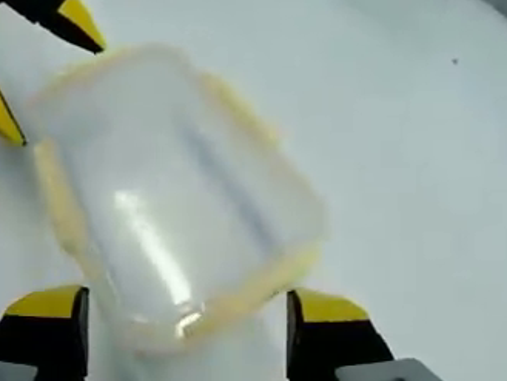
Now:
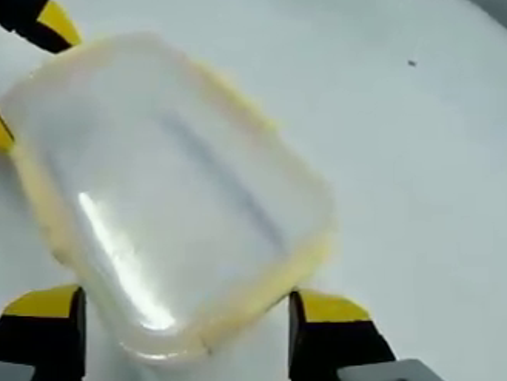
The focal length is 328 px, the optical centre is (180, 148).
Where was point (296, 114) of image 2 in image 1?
[374, 85]
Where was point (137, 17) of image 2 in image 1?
[237, 2]
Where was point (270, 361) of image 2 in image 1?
[377, 252]
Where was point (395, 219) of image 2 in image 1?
[450, 165]
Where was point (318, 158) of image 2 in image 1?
[393, 116]
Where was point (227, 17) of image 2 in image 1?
[311, 10]
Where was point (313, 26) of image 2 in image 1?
[378, 24]
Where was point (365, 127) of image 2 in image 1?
[424, 100]
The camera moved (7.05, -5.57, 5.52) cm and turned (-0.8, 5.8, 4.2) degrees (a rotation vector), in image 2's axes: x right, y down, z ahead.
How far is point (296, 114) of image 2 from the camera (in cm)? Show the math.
Match in image 1: (374, 85)
Lens distortion: too large to triangulate
Estimated depth ≈ 25.6 cm
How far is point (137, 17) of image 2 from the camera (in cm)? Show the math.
Match in image 1: (237, 2)
Lens distortion: too large to triangulate
Estimated depth ≈ 35.7 cm
